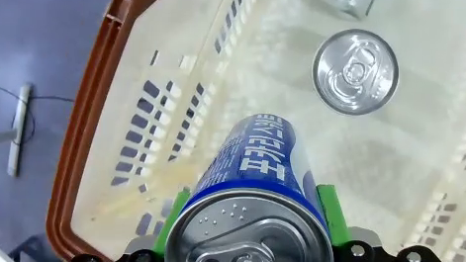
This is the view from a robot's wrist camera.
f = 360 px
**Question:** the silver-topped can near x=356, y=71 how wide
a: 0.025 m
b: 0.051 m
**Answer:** b

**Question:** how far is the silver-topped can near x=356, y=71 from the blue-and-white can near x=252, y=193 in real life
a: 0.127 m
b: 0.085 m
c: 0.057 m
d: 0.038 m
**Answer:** a

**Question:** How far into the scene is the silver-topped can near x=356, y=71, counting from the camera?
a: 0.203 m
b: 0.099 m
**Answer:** a

